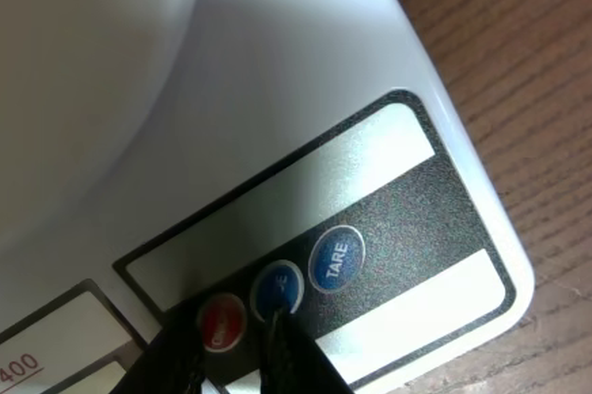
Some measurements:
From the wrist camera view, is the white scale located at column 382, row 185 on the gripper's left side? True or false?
False.
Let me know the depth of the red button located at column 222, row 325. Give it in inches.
3.8
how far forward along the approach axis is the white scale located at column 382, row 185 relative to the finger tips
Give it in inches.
0.3
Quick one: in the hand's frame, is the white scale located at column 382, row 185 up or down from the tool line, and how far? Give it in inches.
1.3 up
